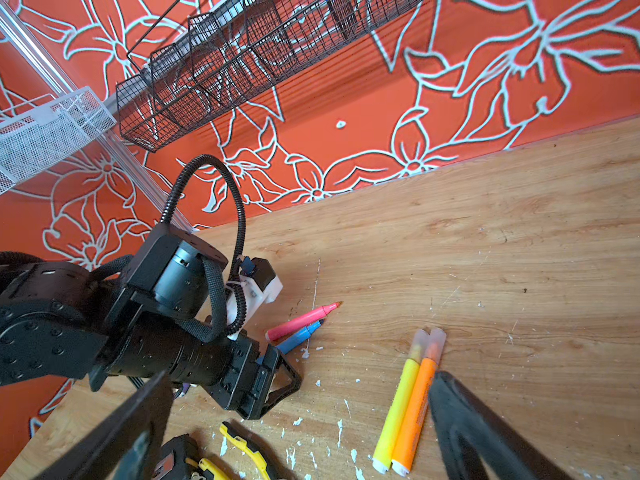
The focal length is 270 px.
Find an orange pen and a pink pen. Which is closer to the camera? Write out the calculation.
Orange pen: pixel (410, 432), depth: about 24.6 cm
Pink pen: pixel (314, 315), depth: about 39.6 cm
Comparison: 24.6 < 39.6
Closer: orange pen
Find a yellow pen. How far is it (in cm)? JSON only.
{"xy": [383, 452], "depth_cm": 24.5}
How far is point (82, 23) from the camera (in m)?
0.581
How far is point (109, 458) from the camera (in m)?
0.065
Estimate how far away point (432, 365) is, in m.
0.277
